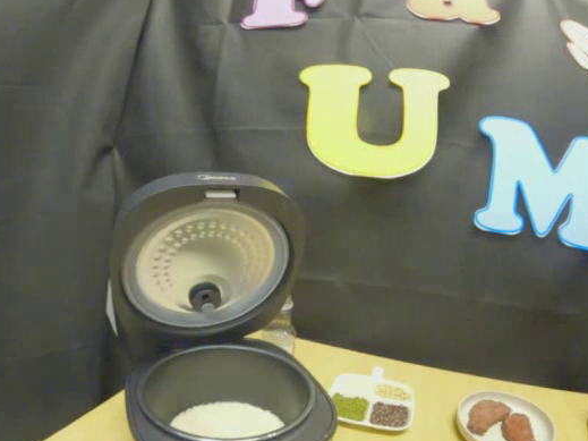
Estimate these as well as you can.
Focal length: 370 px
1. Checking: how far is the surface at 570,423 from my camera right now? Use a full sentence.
The depth of the surface at 570,423 is 48.3 centimetres.
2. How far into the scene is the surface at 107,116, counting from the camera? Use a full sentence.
Seen from the camera, the surface at 107,116 lies at a depth of 95.1 centimetres.
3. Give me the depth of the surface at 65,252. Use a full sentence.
The surface at 65,252 has a depth from the camera of 83.4 centimetres.
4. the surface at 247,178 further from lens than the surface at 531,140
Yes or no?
No
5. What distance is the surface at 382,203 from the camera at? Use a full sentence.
As far as I can tell, the surface at 382,203 is 83.9 centimetres from the camera.
